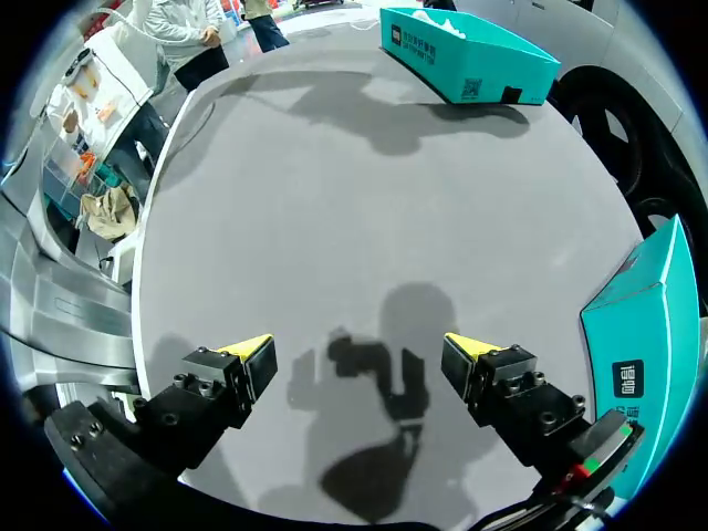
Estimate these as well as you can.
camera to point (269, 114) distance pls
Approximately 371 millimetres.
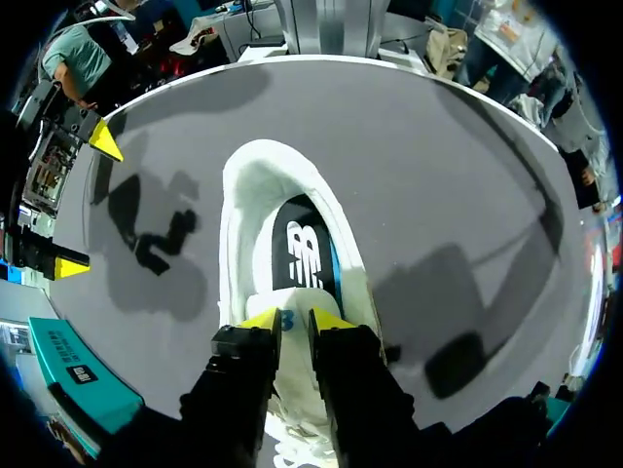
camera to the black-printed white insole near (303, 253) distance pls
Approximately 146 millimetres.
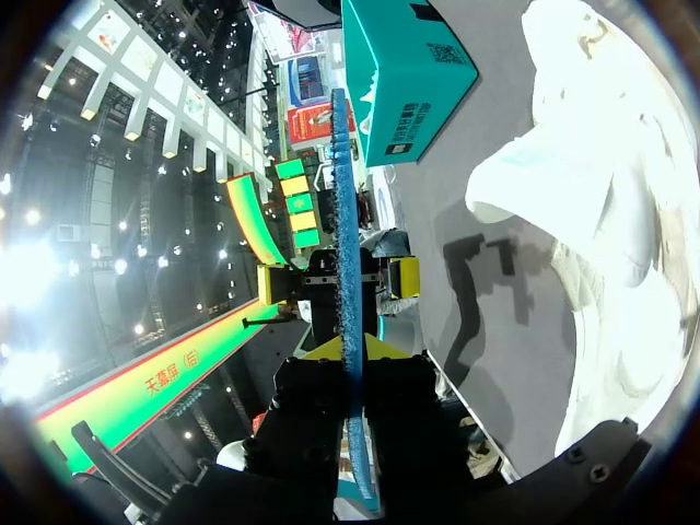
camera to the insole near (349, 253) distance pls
Approximately 81 millimetres.
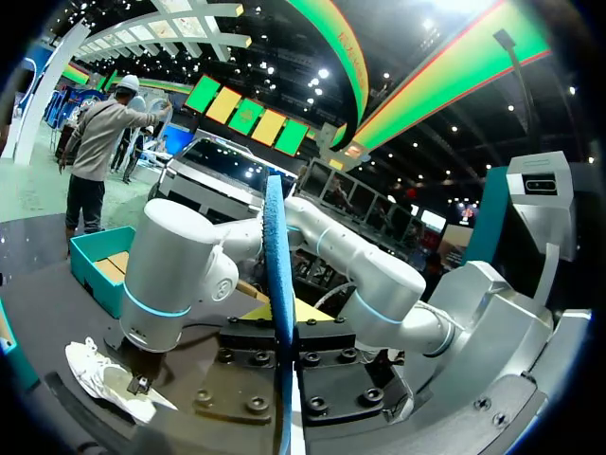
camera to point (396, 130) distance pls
Approximately 4464 millimetres.
